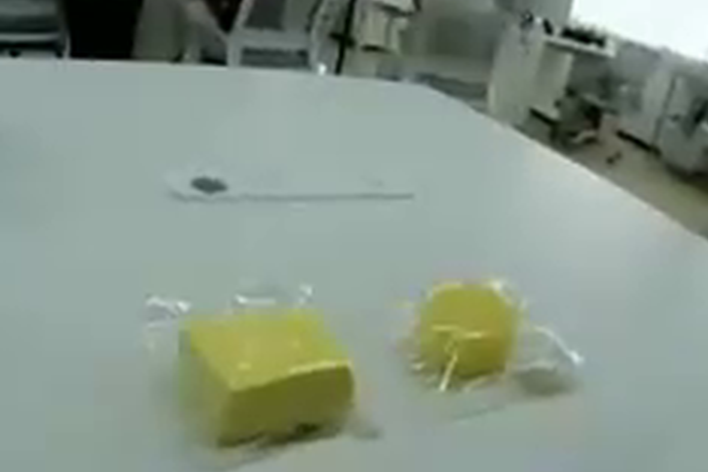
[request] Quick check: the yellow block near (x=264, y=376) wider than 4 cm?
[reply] yes
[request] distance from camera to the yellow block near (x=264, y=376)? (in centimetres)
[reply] about 34.6 cm
